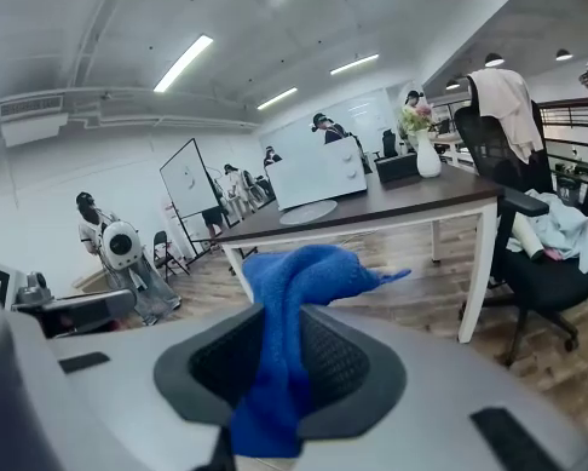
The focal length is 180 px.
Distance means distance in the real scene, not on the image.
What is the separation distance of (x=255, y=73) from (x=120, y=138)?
3.63m

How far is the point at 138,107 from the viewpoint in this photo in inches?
88.35

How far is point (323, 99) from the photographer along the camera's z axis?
4614mm

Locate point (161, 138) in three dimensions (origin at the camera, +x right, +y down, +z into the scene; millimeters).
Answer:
(-2827, -2015, 3000)

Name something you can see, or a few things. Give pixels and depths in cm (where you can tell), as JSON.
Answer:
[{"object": "crumpled blue cloth", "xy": [287, 304], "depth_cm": 11.0}, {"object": "round clear glass turntable plate", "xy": [309, 213]}]

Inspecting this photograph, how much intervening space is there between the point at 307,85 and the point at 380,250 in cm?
543.6

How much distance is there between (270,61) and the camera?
3.29 m

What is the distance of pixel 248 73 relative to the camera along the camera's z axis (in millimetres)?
3510

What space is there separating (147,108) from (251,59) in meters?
2.56

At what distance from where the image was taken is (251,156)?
535.5cm

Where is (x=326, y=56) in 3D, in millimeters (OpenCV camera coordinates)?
(988, -4948, 3692)

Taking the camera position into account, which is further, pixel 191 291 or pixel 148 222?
pixel 148 222

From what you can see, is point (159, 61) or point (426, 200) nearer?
point (426, 200)

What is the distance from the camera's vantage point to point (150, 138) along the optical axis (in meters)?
2.79

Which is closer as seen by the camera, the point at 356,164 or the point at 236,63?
the point at 356,164

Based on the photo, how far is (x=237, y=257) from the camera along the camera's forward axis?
3.215 ft

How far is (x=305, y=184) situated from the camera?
0.86m

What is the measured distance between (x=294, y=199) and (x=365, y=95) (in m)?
5.42
